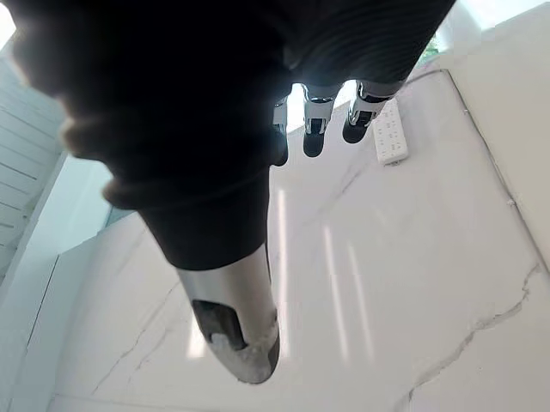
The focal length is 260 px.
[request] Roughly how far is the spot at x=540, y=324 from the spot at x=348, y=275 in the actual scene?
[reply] I get 299 mm.
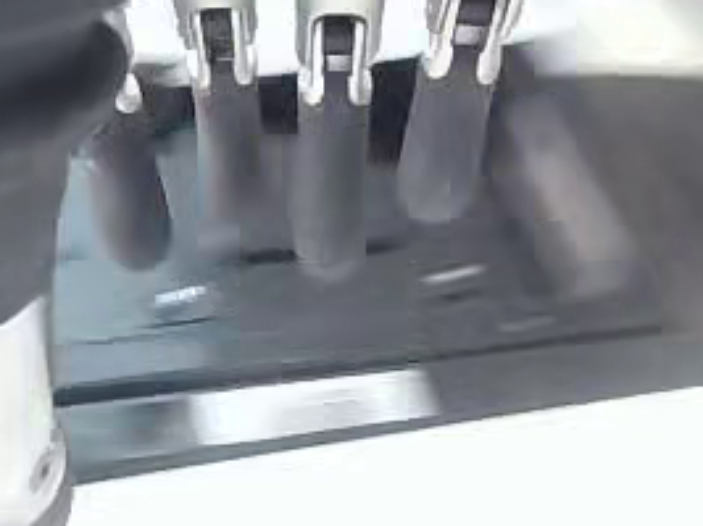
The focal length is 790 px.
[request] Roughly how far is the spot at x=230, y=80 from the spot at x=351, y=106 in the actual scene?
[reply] I get 24 mm.
